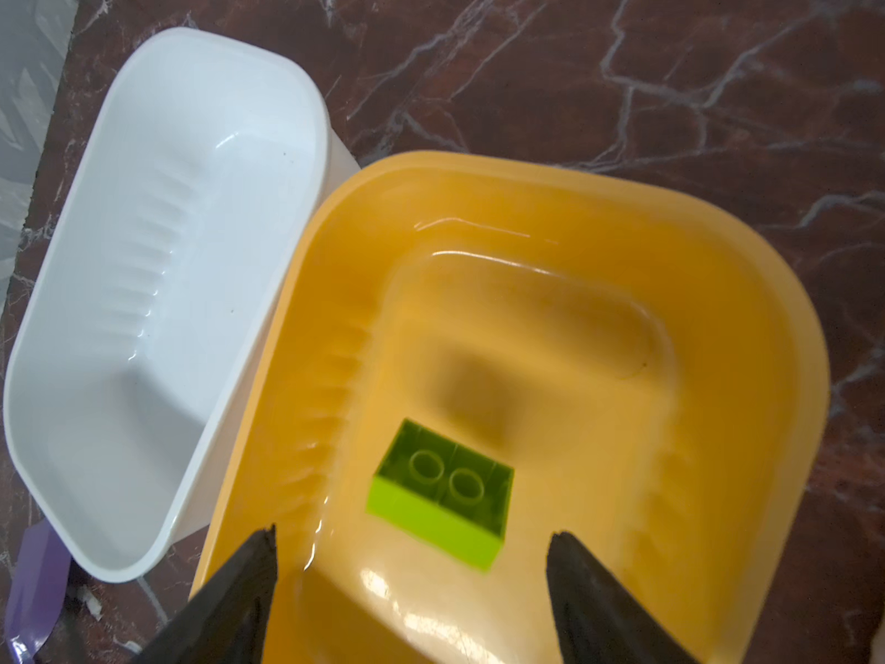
Q1. My fingers need to get to the yellow container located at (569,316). Left or right, up or down, forward or back, by how much each?
A1. right by 0.074 meters, up by 0.020 meters, forward by 0.088 meters

Q2. How far should the end effector advance along its axis to be level with the lime green lego?
A2. approximately 0.029 meters

Q3. For the next grasp on the lime green lego, shift left or shift right?
A3. right

